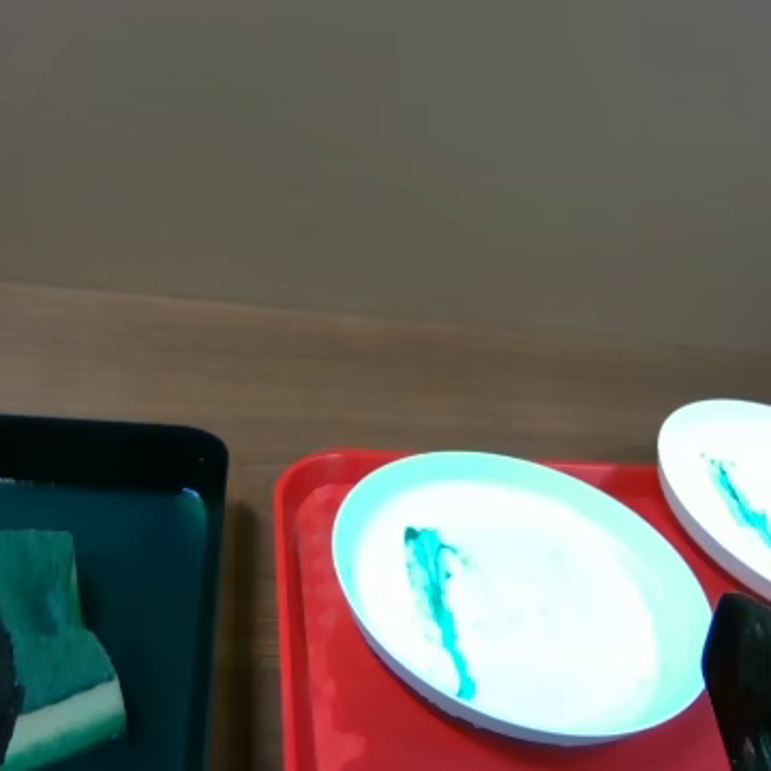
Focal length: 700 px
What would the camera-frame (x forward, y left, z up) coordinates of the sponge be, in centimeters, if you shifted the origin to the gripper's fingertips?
17.9, 13.8, -3.7
